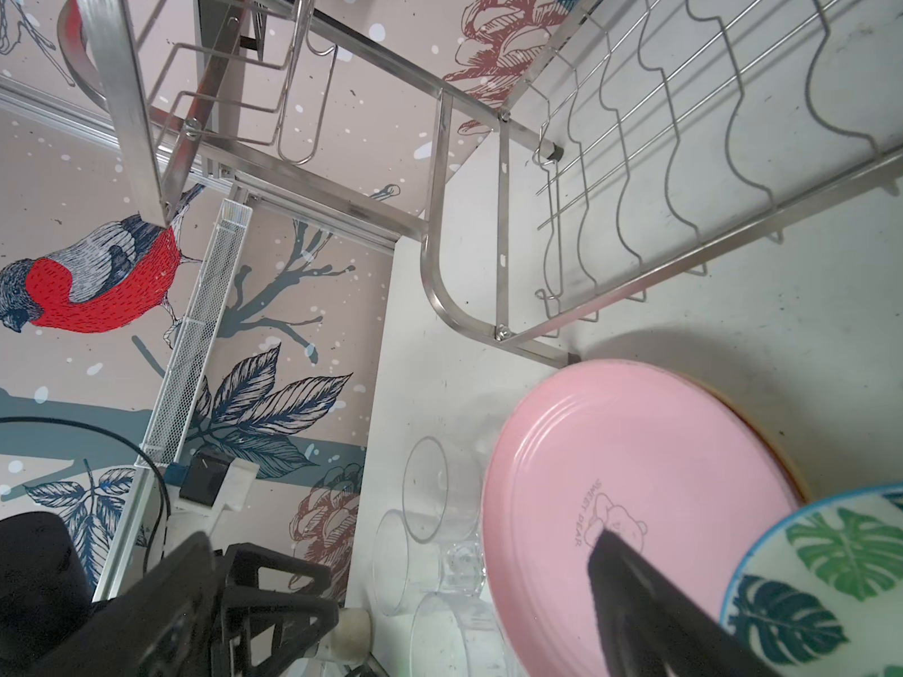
Camera distance of the pink plate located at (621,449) (cm)? Digits only.
Answer: 24.9
Say whether the arm needs to shift left or right to align with the pink plate.
Answer: right
